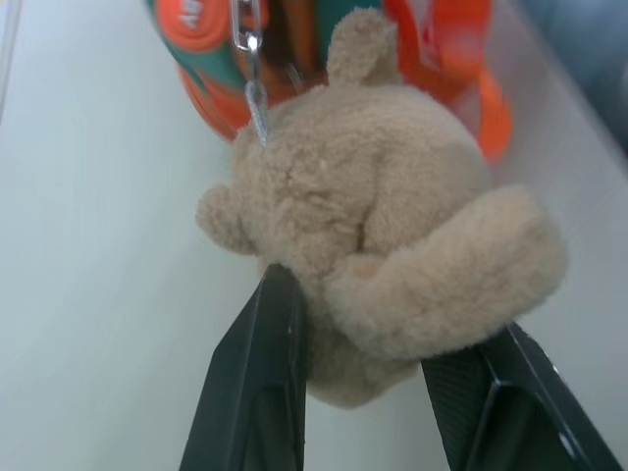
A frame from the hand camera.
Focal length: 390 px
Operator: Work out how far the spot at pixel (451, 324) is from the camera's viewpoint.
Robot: 5.9 centimeters.
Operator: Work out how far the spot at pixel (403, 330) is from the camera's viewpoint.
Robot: 6.1 centimeters.
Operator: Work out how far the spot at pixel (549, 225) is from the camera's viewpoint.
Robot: 5.9 centimeters.
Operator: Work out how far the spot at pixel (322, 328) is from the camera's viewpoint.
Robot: 8.3 centimeters.
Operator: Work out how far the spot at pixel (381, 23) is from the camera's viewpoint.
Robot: 9.4 centimeters.
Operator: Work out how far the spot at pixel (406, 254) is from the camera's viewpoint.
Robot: 6.4 centimeters.
